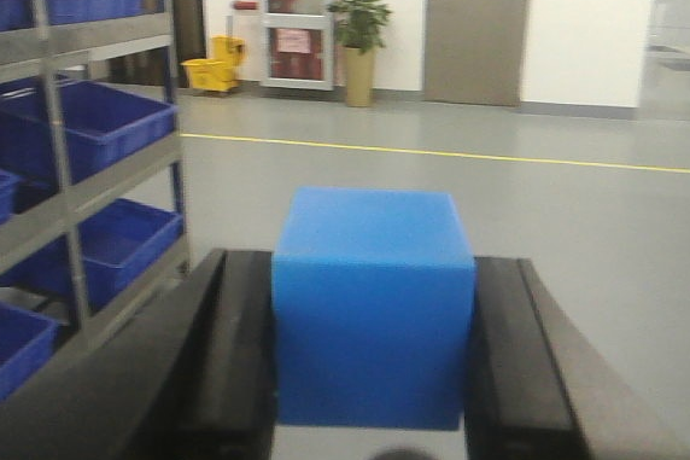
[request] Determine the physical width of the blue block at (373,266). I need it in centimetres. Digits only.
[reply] 3.2
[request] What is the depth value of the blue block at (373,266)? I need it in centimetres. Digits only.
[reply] 9.6
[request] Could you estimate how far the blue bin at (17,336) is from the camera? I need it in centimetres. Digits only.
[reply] 145.6
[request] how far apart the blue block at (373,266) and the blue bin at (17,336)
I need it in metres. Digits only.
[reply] 1.626
